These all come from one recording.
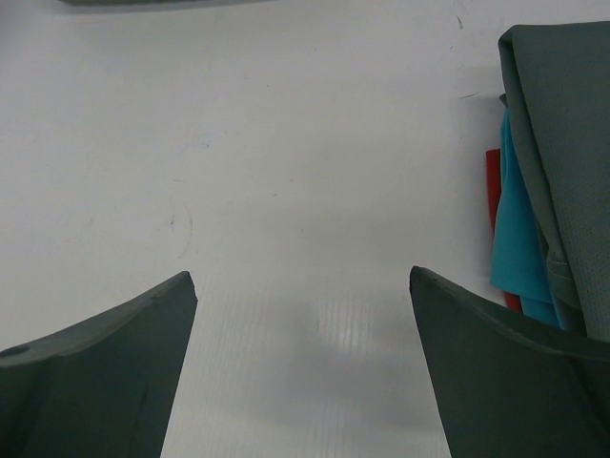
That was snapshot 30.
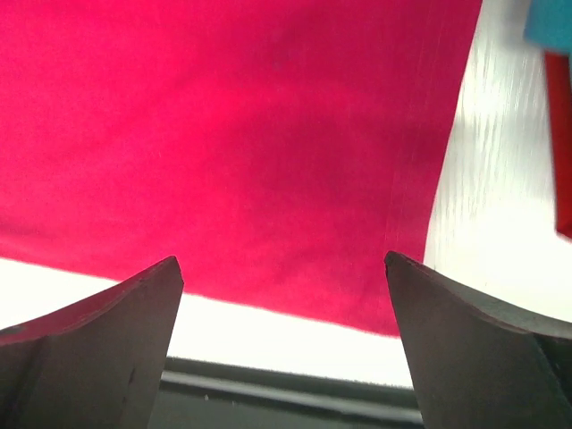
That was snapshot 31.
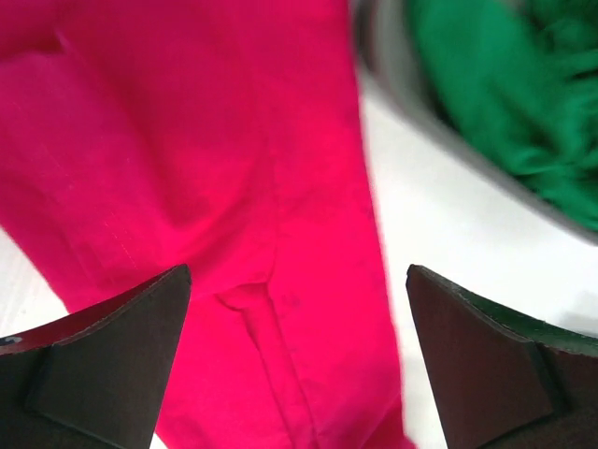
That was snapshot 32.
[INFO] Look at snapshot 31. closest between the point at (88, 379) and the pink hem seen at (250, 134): point at (88, 379)
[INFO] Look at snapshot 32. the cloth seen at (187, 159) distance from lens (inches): 9
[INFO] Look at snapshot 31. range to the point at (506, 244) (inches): 7
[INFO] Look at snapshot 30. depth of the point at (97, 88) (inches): 14
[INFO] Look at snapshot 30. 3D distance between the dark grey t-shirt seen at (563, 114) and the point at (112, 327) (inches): 8
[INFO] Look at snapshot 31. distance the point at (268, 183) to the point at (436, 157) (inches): 4
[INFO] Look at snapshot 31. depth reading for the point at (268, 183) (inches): 8
